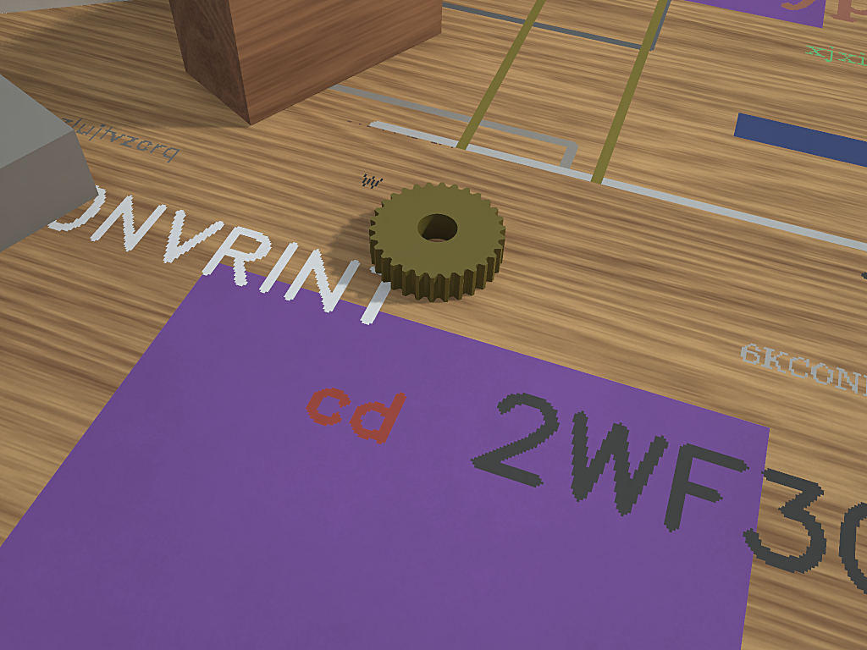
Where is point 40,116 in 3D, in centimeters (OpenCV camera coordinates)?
(-10.9, -5.8, 23.5)

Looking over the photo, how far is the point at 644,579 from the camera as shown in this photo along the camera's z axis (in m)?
0.18

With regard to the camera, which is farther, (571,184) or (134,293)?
(571,184)

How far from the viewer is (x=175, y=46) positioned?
0.30 meters

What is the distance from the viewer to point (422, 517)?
187 millimetres

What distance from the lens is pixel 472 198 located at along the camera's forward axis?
23.9cm

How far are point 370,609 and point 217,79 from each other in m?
0.18

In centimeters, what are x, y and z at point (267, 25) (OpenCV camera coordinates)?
(-5.0, -8.9, 25.2)

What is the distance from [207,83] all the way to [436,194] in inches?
3.80

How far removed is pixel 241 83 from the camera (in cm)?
26.0

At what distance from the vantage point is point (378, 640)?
0.556 ft

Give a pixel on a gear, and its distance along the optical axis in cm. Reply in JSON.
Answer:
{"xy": [437, 261], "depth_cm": 22.3}

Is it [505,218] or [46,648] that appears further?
[505,218]

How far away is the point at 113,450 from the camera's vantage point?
0.20 m

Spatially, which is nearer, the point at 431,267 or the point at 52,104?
the point at 431,267

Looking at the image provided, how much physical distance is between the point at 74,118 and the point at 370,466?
6.37 inches

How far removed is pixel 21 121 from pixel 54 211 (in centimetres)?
2.6

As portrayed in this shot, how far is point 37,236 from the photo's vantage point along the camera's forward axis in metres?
0.24
